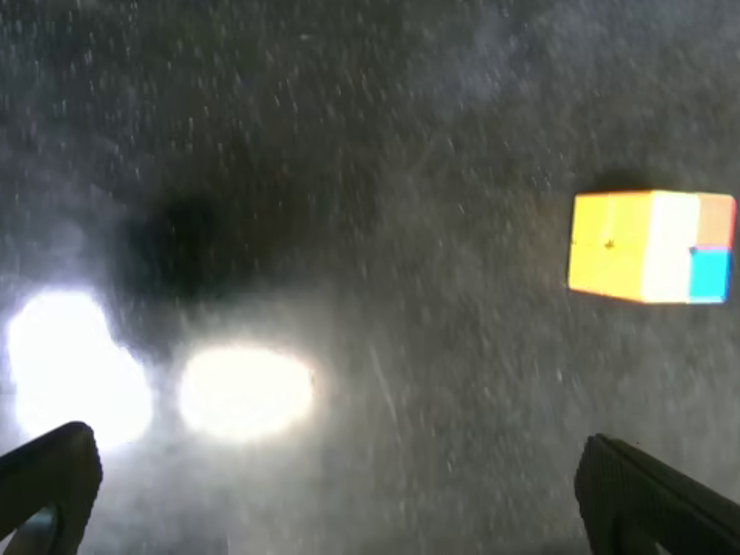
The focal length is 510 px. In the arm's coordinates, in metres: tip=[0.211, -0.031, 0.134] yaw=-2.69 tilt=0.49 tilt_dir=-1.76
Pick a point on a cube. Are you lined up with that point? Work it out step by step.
Cube: at (651, 245)
Where the gripper would land: (252, 319)
Error right in the image ≈ 0.173 m
Error up in the image ≈ 0.036 m
Image right, in the arm's axes = (cos(yaw), sin(yaw)) = (cos(-2.69), sin(-2.69)) = (-0.900, -0.436)
Image up, in the arm's axes = (-sin(yaw), cos(yaw)) = (0.436, -0.900)
Move = error right × image right + error up × image up = 0.173 × (-0.900, -0.436) + 0.036 × (0.436, -0.900) = (-0.140, -0.108) m
Target = tip + move = (0.211, -0.031) + (-0.140, -0.108) = (0.071, -0.139) m
Length of the move = √((-0.140)² + (-0.108)²) = 0.177 m
Lined up (within 0.02 m)? 0.177 ≥ 0.02, so no
